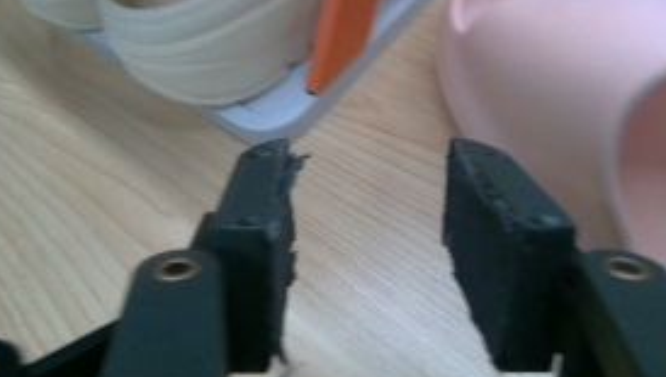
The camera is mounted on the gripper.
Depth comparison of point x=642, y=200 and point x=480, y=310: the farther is point x=642, y=200.
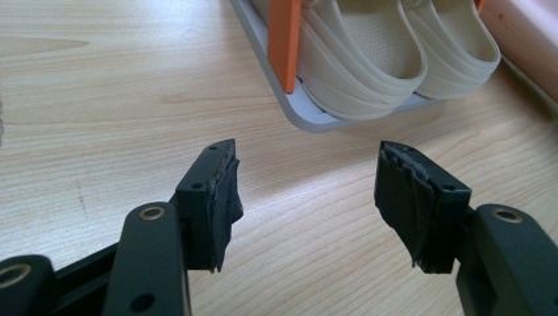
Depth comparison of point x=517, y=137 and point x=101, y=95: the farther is point x=517, y=137.
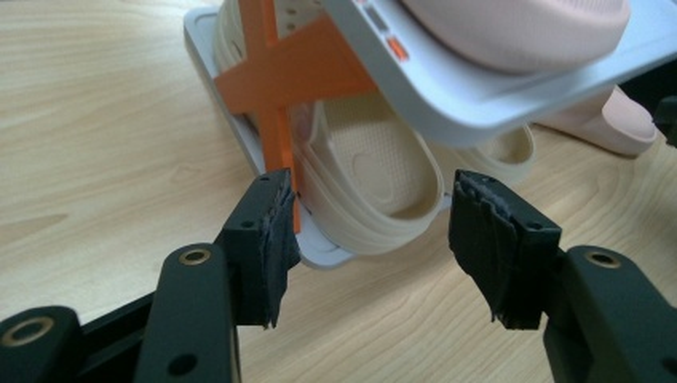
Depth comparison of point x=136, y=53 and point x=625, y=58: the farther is point x=136, y=53.
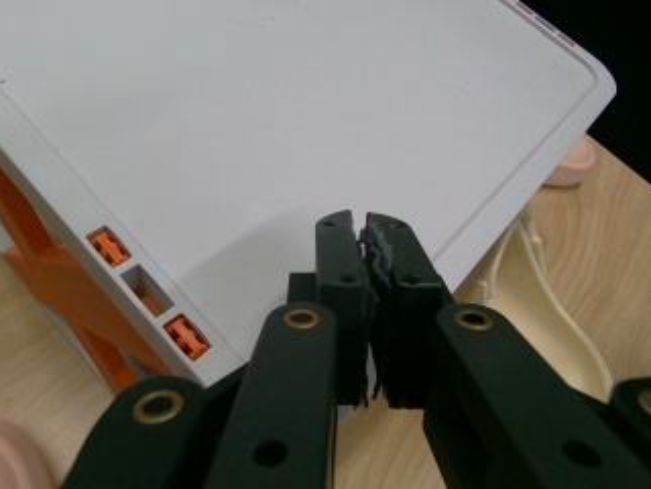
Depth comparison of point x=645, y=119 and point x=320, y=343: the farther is point x=645, y=119.
